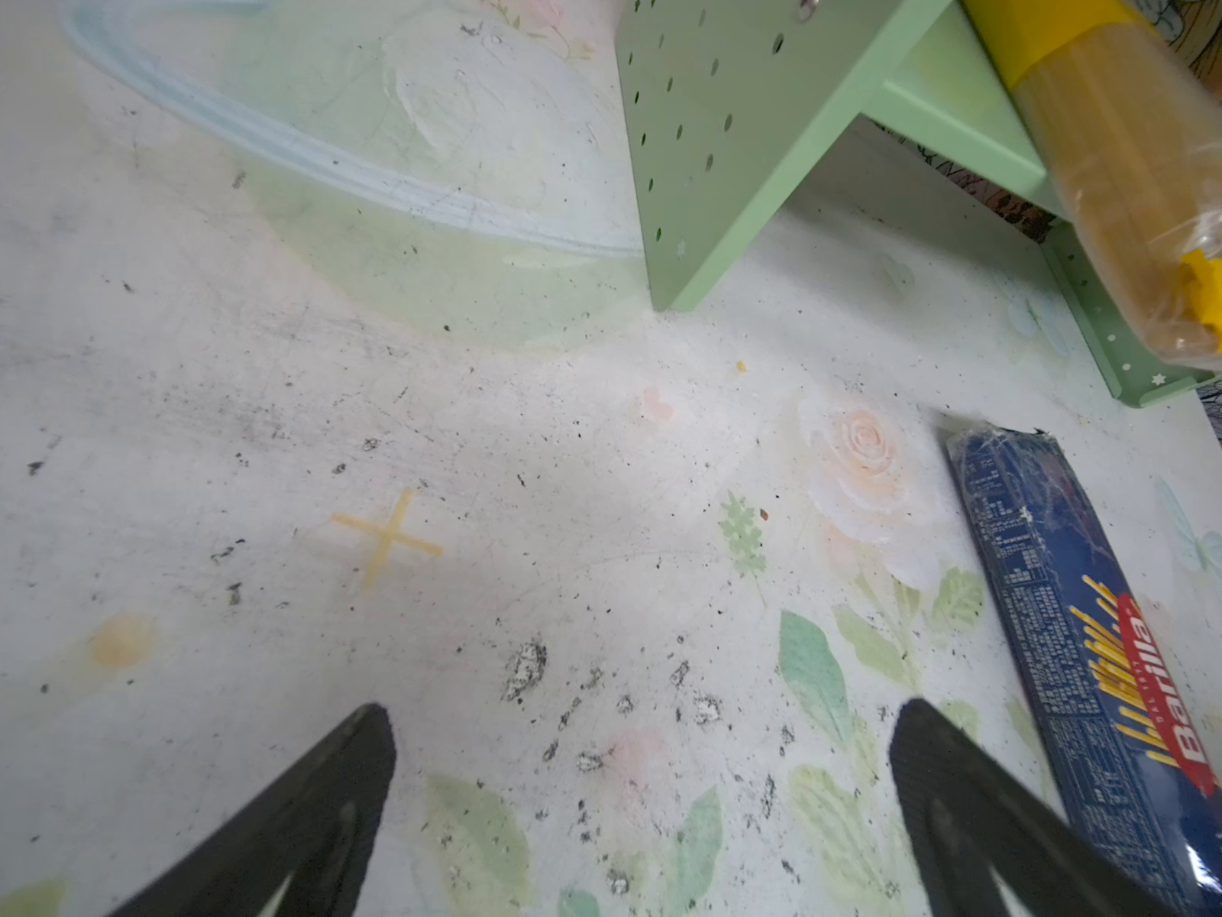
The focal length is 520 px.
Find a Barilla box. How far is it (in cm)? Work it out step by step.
Location: (1146, 804)
Edge pixels: (1031, 706), (1157, 651)
Span in pixels = √((1157 − 1031)² + (706 − 651)²) = 137 px
Actual span ≈ 6.8 cm
Depth = focal length × actual span / span in pixels = 520 × 6.8 / 137 = 25.8 cm
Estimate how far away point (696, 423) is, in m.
0.239
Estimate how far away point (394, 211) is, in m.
0.207
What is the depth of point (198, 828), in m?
0.122
